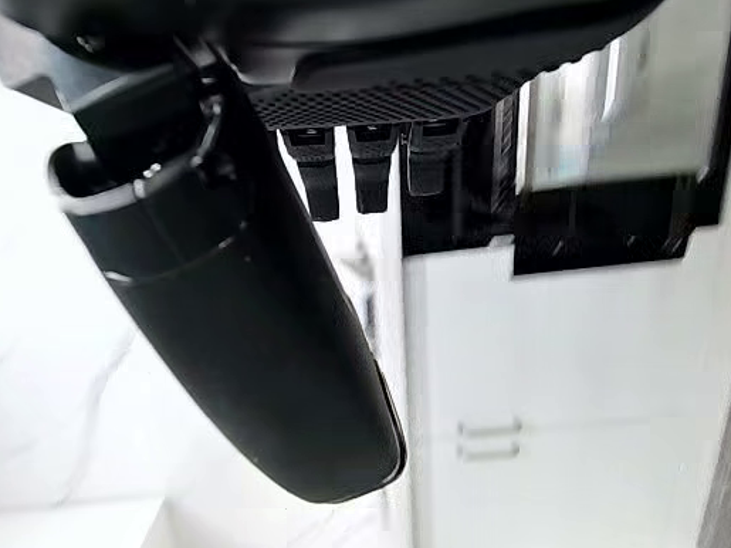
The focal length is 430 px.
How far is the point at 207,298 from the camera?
5.8 centimetres

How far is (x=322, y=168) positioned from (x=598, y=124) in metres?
0.694

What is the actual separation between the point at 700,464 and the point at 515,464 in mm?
383

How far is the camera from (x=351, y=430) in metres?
0.077

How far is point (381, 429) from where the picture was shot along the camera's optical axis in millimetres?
83

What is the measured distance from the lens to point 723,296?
36.50 inches

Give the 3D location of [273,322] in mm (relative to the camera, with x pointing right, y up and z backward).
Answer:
(-14, -7, -62)

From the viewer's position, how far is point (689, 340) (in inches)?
37.34

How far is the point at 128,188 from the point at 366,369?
48 mm

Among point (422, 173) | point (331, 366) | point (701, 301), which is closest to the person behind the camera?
point (331, 366)

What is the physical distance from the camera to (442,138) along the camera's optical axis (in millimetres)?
140

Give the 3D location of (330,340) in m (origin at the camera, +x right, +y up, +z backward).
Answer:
(-0.006, -0.011, -0.068)

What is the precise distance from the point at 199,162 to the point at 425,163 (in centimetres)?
12.8

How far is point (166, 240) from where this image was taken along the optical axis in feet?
0.172

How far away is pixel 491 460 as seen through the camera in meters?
1.040

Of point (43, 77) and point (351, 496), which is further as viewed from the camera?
point (351, 496)

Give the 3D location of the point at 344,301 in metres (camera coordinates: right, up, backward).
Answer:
(-0.004, -0.005, -0.076)

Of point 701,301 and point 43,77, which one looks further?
point 701,301

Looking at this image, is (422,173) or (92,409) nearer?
(422,173)

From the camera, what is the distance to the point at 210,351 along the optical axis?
6.2 centimetres

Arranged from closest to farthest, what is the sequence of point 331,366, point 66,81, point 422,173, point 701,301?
point 66,81
point 331,366
point 422,173
point 701,301

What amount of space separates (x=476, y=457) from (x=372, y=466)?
1.069 meters

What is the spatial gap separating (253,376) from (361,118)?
0.052 m
